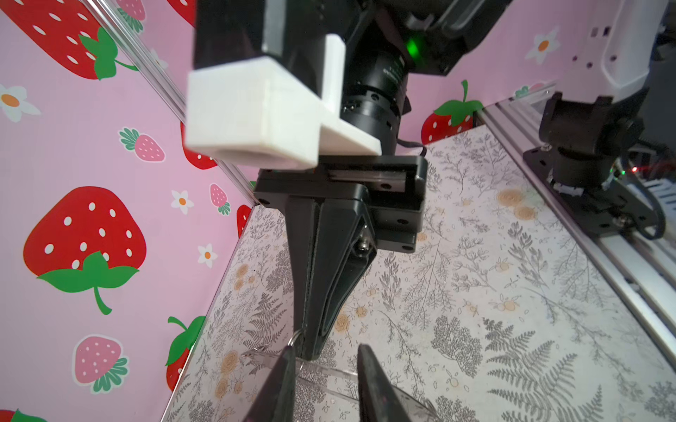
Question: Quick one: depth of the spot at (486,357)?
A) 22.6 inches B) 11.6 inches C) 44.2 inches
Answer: B) 11.6 inches

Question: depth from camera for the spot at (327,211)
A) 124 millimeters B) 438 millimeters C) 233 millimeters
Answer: A) 124 millimeters

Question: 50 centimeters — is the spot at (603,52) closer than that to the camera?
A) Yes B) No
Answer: A) Yes

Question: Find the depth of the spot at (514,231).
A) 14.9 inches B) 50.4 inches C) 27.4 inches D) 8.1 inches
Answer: A) 14.9 inches

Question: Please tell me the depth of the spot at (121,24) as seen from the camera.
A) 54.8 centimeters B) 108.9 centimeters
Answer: A) 54.8 centimeters

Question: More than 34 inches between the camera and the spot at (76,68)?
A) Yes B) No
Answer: B) No

